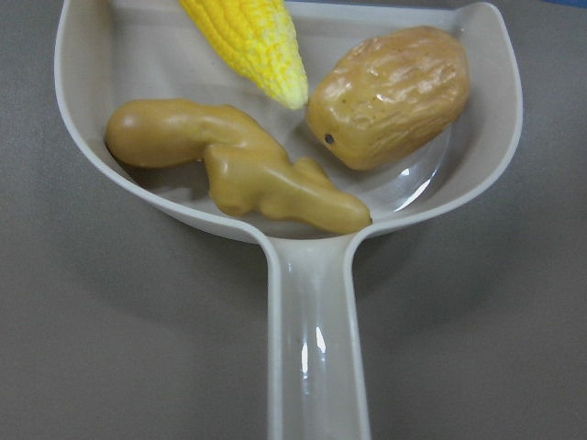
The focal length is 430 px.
[request] Which object, the spot at x=20, y=313 or the spot at x=288, y=291, has more distance to the camera?
[reply] spot at x=20, y=313
[request] Which object, the spot at x=184, y=401 or the spot at x=307, y=311, has more distance to the camera?
[reply] spot at x=184, y=401
[request] Which object, the spot at x=340, y=167 or the spot at x=299, y=392, has more distance to the camera?
[reply] spot at x=340, y=167
[request] How far is the spot at x=446, y=350 from where the picture was taken? Report lengths in inches. Digits only.
[reply] 8.6
